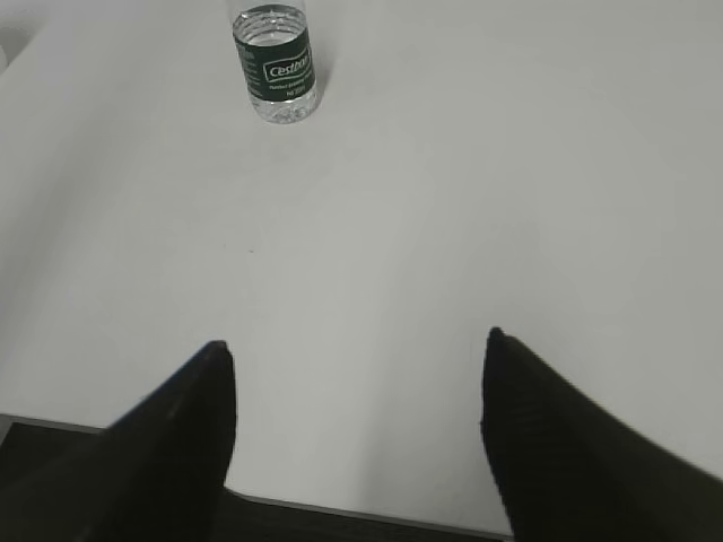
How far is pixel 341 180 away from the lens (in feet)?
1.444

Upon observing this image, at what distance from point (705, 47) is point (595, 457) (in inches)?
22.39

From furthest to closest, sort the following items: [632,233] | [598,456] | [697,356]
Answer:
[632,233] → [697,356] → [598,456]

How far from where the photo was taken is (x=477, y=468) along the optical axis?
1.009 feet

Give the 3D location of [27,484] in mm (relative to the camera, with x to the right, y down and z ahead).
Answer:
(-43, 30, 71)

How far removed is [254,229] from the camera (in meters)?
0.414

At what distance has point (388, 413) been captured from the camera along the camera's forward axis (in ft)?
1.073

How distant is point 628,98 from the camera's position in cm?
48.0

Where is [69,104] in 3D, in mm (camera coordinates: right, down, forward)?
(-269, -134, 510)

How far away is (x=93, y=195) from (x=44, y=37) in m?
0.248

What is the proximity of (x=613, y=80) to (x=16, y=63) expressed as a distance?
565 millimetres

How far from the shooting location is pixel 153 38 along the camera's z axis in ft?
1.853

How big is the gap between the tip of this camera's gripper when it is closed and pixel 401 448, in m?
0.214

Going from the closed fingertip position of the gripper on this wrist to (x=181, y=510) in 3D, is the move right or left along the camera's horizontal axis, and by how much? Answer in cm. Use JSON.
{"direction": "left", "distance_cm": 2.8}

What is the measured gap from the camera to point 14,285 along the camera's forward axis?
0.393m

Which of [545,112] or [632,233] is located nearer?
[632,233]

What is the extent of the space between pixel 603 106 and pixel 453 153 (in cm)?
14.0

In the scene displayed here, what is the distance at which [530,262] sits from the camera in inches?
15.19

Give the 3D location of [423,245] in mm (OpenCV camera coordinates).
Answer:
(42, -4, 398)

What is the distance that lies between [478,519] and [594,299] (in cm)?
16.0

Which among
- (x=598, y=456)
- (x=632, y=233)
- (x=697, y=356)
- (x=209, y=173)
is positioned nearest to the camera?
(x=598, y=456)

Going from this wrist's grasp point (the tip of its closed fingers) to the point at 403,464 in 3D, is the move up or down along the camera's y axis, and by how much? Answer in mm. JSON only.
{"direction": "down", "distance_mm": 93}

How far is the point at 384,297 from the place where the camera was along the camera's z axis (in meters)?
0.374

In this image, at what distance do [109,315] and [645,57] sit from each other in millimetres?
502

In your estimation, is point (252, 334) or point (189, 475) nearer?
point (189, 475)

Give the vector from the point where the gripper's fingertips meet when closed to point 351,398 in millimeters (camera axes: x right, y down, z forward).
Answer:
(-6, 63, 213)
